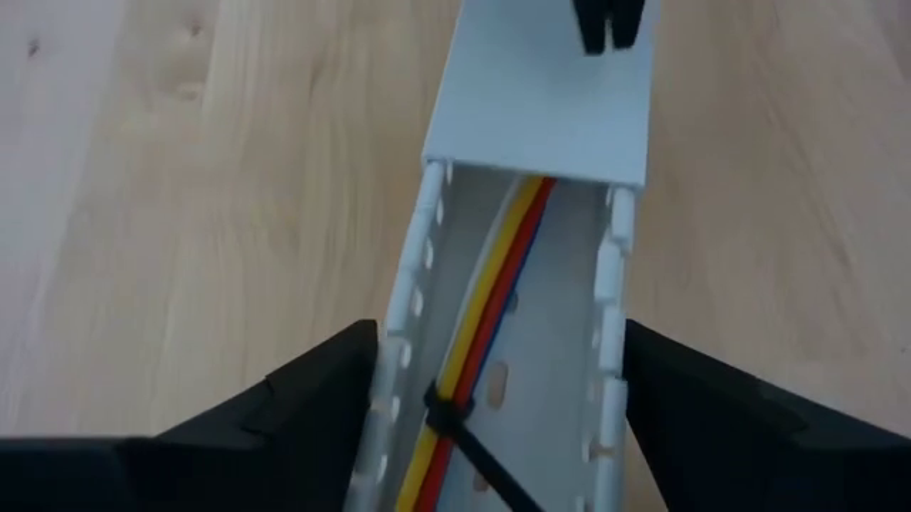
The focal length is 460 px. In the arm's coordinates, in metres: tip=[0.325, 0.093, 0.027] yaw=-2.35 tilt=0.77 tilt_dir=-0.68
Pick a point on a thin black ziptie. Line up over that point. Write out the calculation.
Thin black ziptie: at (449, 414)
Spot straight below the gripper: (502, 359)
Gap right in the picture ≈ -0.014 m
Gap up in the picture ≈ -0.015 m
Picture right, in the arm's axes = (cos(yaw), sin(yaw)) = (cos(-2.35), sin(-2.35)) = (-0.703, -0.711)
Picture up, in the arm's axes = (-sin(yaw), cos(yaw)) = (0.711, -0.703)
Move = gap right · picture right + gap up · picture up = -0.014 · (-0.703, -0.711) + (-0.015) · (0.711, -0.703) = (-0.001, 0.020) m
Goal = tip + move = (0.325, 0.093) + (-0.001, 0.020) = (0.324, 0.113) m
Length of the move = √((-0.001)² + 0.020²) = 0.02002 m
Lined up already (within 0.02 m)? 0.02002 ≥ 0.02, so no
